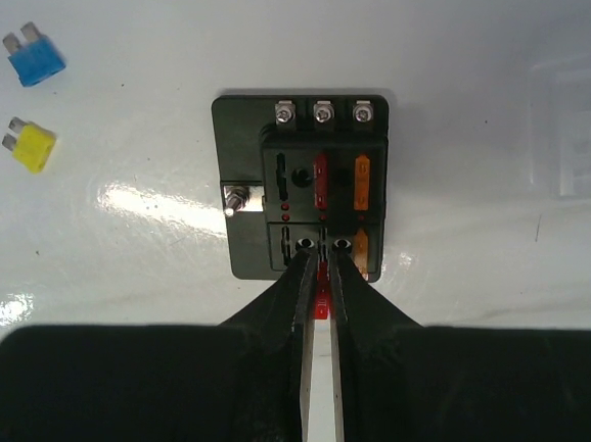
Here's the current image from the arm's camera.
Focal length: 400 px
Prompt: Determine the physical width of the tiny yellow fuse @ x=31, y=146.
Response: 2.1 centimetres

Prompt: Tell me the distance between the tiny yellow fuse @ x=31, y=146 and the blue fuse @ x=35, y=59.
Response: 3.8 centimetres

